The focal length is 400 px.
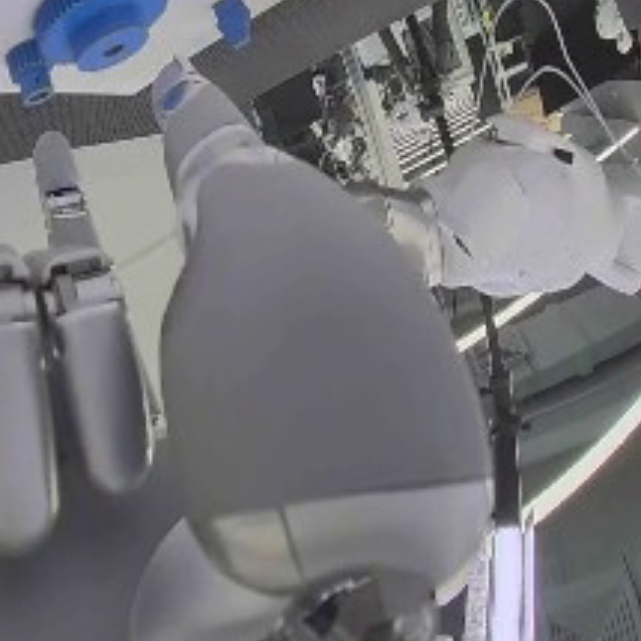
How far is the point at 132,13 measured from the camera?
12.8 centimetres

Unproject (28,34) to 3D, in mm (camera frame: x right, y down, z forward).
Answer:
(-119, -95, 118)

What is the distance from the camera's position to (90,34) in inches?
4.74

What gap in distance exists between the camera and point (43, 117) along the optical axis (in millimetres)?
229

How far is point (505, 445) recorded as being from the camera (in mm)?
745

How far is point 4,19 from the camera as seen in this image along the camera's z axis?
3.87 inches

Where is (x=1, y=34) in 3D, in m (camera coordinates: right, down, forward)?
(-0.123, -0.089, 0.105)

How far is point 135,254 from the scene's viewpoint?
1148 mm

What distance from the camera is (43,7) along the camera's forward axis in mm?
106

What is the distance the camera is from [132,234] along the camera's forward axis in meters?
1.116

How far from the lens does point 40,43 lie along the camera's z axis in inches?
4.51

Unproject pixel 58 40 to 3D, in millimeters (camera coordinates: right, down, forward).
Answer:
(-100, -88, 117)
